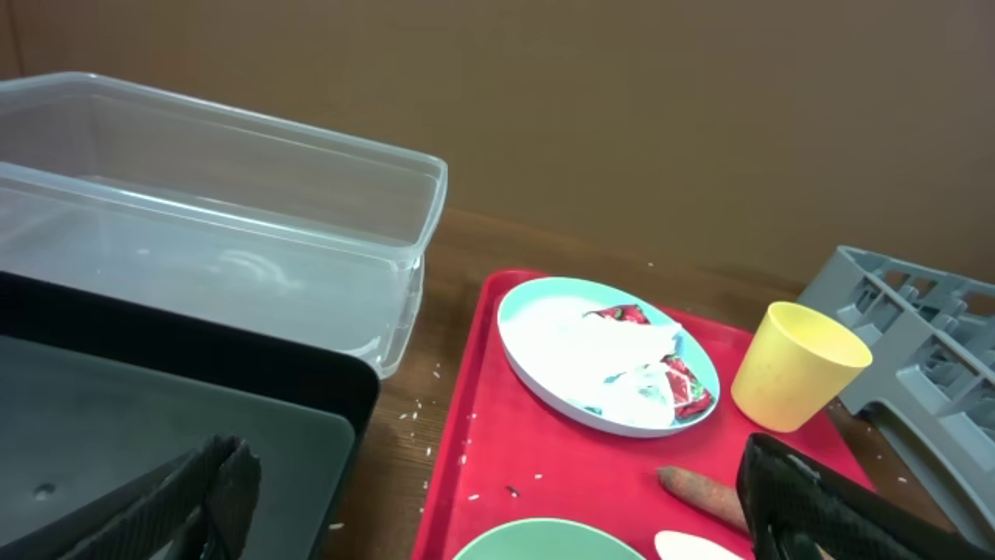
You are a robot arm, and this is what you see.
Find the left/right offset of the crumpled white napkin near (617, 357) relative to the tips of the gripper. I need it in cm. Right: 9.6 cm.
The crumpled white napkin near (617, 357) — how far ahead of the fingertips along the approach axis in cm? 26.9 cm.
